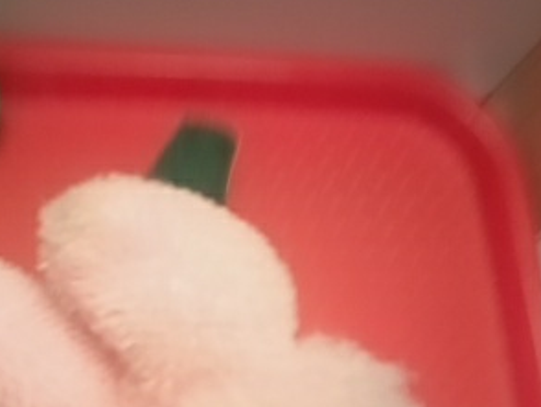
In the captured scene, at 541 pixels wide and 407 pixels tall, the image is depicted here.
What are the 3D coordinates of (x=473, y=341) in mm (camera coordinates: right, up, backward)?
(90, -60, -266)

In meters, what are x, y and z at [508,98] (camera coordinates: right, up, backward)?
(0.112, 0.049, -0.302)

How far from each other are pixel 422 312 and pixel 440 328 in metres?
0.011

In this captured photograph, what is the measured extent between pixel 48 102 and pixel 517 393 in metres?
0.236

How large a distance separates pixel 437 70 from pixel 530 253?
0.310 feet

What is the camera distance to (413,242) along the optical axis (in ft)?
0.912

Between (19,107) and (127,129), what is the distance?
4.6 cm

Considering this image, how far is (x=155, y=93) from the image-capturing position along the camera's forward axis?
0.884 feet

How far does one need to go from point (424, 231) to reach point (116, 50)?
0.514 feet

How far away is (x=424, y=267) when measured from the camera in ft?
0.900

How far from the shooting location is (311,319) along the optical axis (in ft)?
0.822

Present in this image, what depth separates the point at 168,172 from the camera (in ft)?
0.790

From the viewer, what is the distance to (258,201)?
266 millimetres

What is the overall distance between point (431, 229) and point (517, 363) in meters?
0.070

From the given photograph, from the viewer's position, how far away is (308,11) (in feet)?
0.873

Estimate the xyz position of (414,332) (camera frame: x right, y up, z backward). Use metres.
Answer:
(0.062, -0.055, -0.261)

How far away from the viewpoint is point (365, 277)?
26.5 cm

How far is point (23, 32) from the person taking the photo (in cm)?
25.6
